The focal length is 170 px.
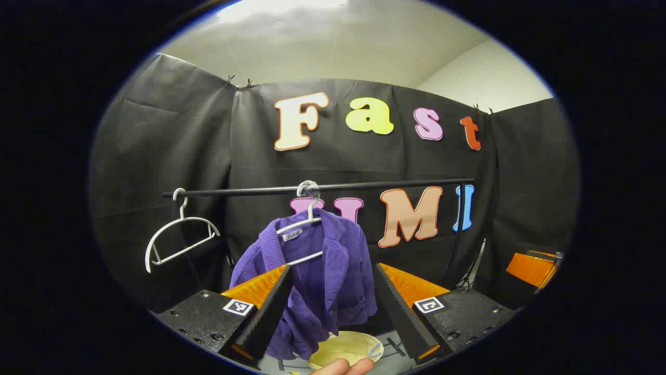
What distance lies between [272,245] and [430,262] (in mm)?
781

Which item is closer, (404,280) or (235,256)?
(404,280)

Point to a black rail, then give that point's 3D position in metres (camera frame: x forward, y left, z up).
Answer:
(323, 187), at (0.334, 0.020, 0.004)

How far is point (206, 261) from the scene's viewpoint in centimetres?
49.5

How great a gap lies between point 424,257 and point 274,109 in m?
1.106

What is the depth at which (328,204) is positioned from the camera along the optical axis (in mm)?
681

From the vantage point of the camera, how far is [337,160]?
0.678m

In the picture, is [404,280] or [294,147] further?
[294,147]

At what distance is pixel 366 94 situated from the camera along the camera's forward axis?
0.699 metres

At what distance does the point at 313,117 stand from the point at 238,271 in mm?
706

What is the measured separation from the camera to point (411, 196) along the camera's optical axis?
665 millimetres

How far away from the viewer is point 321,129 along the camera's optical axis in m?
0.685

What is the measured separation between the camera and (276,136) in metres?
0.689

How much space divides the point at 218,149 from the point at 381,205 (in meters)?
0.770

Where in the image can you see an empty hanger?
(176, 239)

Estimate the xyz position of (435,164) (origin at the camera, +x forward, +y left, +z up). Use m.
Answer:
(0.681, -0.492, 0.138)

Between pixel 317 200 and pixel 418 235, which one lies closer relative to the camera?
pixel 317 200

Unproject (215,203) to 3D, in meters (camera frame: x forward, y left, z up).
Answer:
(0.577, 0.499, -0.066)

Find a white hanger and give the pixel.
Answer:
(299, 226)

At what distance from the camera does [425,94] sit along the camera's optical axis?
701 millimetres
